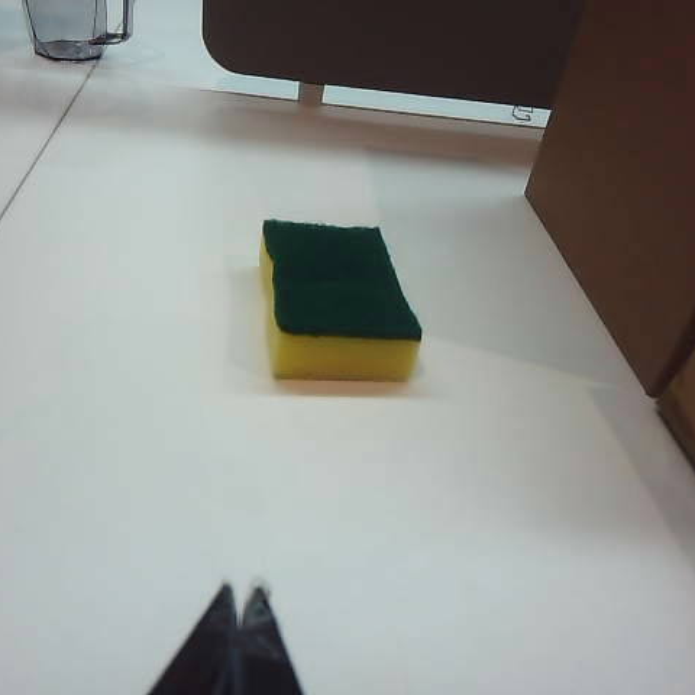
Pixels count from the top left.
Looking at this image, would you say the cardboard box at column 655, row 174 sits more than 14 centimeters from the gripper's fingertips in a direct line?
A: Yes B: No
A
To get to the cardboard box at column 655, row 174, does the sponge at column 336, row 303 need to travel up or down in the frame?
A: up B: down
A
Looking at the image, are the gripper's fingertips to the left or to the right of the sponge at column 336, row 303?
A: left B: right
A
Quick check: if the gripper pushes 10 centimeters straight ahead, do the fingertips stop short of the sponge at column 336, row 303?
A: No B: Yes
B
